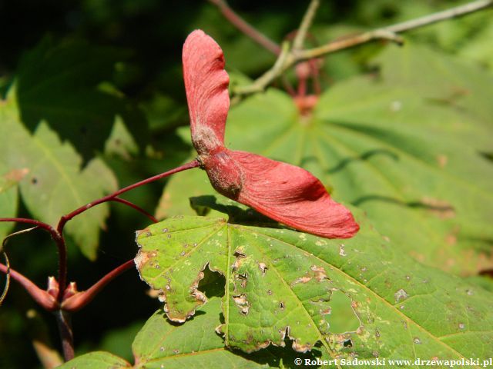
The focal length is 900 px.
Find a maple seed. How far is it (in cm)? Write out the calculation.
Pixel: (250, 168)
Edges: (182, 53), (329, 237)
Span in pixels = sqrt((329 - 182)**2 + (237 - 53)**2) = 236 px
True span ~ 3.6 cm
Depth = focal length * true span / span in pixels = 900 * 3.6 / 236 = 13.7 cm
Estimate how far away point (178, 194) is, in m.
0.168
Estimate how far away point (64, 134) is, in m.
0.183
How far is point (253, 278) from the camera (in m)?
0.133
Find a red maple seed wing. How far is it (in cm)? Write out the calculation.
Pixel: (291, 197)
Edges: (228, 153), (354, 233)
Span in pixels = sqrt((354 - 228)**2 + (233 - 153)**2) = 149 px
True span ~ 2.3 cm
Depth = focal length * true span / span in pixels = 900 * 2.3 / 149 = 13.9 cm
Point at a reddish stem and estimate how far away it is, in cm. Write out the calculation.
Pixel: (94, 204)
Edges: (58, 254), (196, 159)
Span in pixels = sqrt((196 - 58)**2 + (254 - 159)**2) = 168 px
True span ~ 2.5 cm
Depth = focal length * true span / span in pixels = 900 * 2.5 / 168 = 13.4 cm
